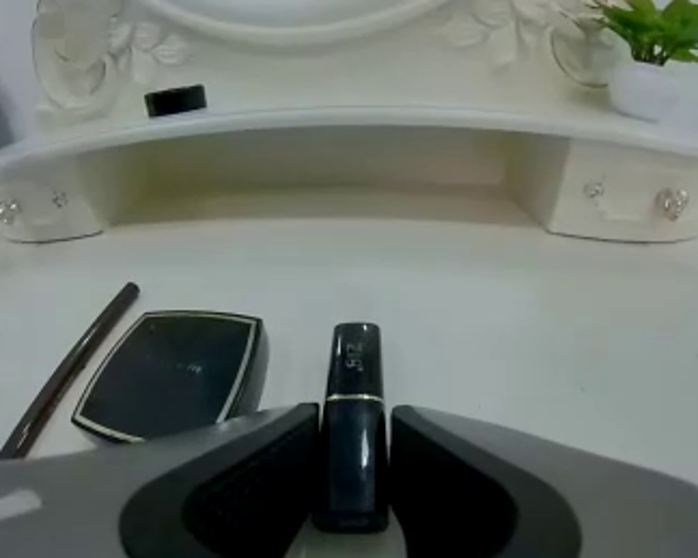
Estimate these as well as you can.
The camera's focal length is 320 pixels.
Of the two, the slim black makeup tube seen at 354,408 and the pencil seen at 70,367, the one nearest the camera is the slim black makeup tube.
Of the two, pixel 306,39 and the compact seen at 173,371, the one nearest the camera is the compact seen at 173,371.
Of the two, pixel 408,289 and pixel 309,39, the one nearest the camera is pixel 408,289.
